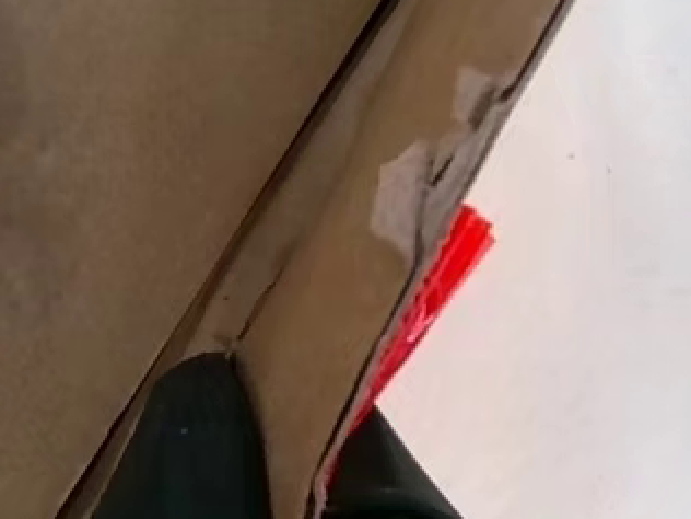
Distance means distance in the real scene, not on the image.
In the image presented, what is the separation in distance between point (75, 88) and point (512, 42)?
0.060 metres

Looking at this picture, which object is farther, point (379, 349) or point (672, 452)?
point (672, 452)

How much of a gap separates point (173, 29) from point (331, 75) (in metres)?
0.020

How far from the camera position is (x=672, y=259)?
0.217 meters

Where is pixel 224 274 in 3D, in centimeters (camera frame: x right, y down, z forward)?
(-1.5, 0.2, 10.6)

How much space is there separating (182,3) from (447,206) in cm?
5.7

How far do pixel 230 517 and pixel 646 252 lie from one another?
176mm

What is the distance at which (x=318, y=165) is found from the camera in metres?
0.105

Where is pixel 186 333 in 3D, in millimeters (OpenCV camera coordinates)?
(-19, 9, 102)

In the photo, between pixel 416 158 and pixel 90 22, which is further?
pixel 90 22

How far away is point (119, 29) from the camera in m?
0.103

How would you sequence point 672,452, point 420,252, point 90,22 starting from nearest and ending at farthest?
point 420,252 → point 90,22 → point 672,452

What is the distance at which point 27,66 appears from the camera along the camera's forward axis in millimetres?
102

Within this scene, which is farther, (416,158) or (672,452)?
(672,452)

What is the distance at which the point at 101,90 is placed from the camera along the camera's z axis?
103 mm

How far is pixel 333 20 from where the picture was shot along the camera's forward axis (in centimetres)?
10.6

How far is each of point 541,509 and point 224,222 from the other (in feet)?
0.438

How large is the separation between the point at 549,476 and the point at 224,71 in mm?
142

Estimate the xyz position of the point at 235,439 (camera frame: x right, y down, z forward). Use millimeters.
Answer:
(-9, 15, 70)

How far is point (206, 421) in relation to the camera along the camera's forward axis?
73 mm

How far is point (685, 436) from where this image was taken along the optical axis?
8.46 inches

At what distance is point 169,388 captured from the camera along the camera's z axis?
85 mm

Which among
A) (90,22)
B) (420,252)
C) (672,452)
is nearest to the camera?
(420,252)
